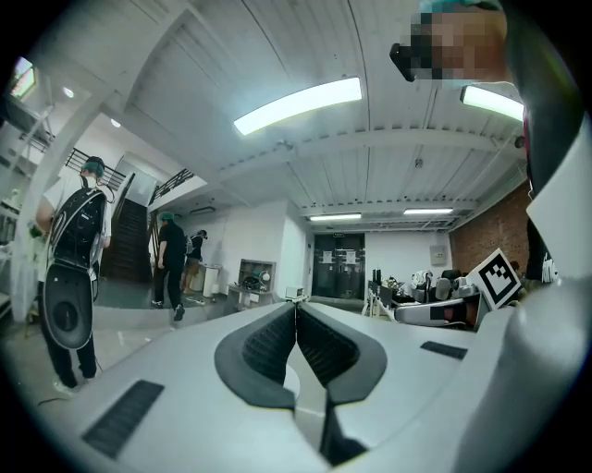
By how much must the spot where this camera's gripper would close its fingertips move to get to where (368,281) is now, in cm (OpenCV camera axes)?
(270.3, 168.5, 458.7)

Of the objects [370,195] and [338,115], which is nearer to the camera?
[338,115]

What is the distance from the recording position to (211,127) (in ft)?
5.188

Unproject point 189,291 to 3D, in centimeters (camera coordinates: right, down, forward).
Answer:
(-293.3, 158.1, 316.8)

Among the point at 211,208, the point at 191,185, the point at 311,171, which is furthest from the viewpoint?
the point at 211,208

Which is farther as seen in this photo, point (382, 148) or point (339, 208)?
point (339, 208)

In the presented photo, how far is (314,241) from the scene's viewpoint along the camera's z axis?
5888 millimetres

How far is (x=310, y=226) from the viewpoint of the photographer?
5.299 meters

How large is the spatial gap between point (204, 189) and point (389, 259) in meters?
6.250

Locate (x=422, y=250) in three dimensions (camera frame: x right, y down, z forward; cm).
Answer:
(478.3, 61.7, 419.5)

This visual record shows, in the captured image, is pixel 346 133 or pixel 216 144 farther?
pixel 216 144

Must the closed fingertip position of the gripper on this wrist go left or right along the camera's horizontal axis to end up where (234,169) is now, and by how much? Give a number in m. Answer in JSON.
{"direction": "left", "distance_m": 1.169}

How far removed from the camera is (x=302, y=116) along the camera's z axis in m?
1.490

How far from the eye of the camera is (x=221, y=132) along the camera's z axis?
5.587 ft

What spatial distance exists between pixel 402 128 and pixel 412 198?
2.226 m

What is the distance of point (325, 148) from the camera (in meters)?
1.783

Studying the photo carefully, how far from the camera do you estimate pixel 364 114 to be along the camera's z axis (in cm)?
132.2

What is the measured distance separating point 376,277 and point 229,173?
3.785 metres

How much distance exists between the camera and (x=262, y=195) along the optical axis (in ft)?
11.620

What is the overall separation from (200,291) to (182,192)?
2.888m

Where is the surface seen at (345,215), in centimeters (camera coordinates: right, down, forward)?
(123.9, -46.7, 333.0)

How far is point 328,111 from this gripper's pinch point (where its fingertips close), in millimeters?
2071

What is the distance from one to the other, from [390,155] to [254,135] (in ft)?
7.228

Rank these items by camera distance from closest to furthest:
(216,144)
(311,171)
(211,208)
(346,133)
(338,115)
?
1. (338,115)
2. (346,133)
3. (216,144)
4. (311,171)
5. (211,208)

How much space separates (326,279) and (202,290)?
4374 millimetres

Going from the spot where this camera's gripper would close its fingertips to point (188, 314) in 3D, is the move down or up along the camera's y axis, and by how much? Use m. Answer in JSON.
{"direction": "down", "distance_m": 1.401}

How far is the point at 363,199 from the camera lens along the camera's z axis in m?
3.326
